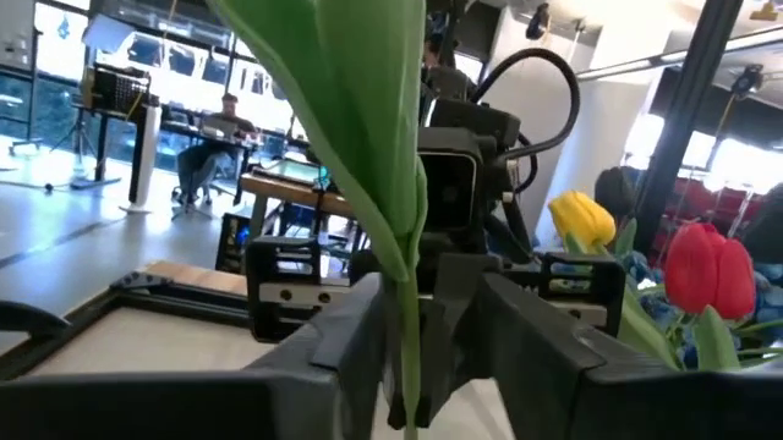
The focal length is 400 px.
In the gripper frame, the vertical correction needed to align with the broad leaf located at (355, 122) is 47 millimeters up.
Relative to the gripper, the broad leaf located at (355, 122) is on the left.
